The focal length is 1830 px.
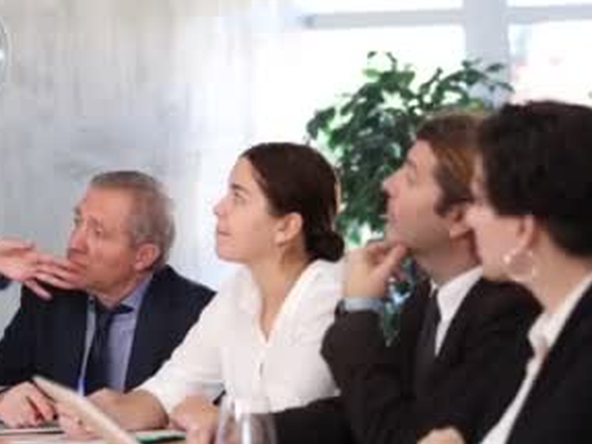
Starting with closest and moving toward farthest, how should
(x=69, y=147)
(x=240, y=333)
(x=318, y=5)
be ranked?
(x=240, y=333), (x=69, y=147), (x=318, y=5)

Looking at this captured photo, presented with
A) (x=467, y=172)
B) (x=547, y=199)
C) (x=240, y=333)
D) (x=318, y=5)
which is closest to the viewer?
(x=547, y=199)

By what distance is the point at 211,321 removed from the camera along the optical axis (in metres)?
3.89

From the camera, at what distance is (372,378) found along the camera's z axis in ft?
9.89

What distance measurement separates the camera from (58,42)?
272 inches

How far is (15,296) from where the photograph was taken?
6591 millimetres

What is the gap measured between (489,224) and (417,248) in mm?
751

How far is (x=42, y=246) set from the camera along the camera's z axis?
673 cm

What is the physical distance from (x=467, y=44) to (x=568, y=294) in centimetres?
816

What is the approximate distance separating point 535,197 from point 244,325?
1.44m

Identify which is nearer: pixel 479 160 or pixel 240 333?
pixel 479 160

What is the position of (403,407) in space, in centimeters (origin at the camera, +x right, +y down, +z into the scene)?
(17, 30, 294)

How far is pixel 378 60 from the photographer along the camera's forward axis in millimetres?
10495

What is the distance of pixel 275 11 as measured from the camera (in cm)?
983

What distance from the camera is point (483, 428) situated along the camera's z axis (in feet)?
8.85

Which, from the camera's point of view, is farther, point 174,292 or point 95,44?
point 95,44

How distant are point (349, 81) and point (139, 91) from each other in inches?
117

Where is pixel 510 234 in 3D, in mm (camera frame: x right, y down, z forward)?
(283, 17, 2425)

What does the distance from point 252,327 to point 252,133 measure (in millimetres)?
5650

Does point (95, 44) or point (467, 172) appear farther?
point (95, 44)

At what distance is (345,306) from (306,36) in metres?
7.45

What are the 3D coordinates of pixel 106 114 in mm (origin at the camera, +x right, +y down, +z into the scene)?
(-763, -432, 7340)

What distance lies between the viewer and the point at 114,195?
13.9ft
